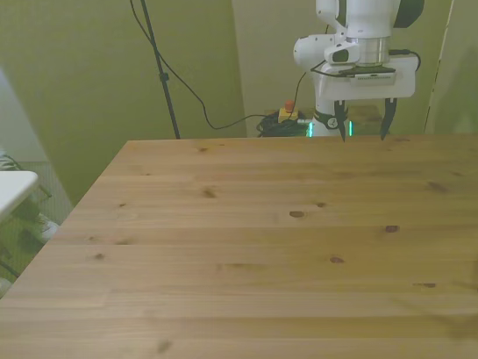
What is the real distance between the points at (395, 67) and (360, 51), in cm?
8.7
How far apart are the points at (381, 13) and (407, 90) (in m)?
0.169
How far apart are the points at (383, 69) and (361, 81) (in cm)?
4.7
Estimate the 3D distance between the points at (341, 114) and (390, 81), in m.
0.119
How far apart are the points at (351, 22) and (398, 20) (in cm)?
12.6
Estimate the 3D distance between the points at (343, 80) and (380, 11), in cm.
14.3
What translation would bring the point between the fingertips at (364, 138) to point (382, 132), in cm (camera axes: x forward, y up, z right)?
-1.0, 1.1, 3.9
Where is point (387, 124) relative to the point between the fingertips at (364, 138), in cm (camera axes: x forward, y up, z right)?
-2.8, 2.9, 4.3
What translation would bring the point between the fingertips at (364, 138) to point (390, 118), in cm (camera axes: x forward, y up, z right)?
-3.4, 3.9, 4.9
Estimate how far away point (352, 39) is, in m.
0.675
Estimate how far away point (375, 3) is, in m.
0.621
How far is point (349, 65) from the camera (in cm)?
69.1
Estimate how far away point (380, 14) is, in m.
0.630
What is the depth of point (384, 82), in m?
0.710
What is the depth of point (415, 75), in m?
0.703
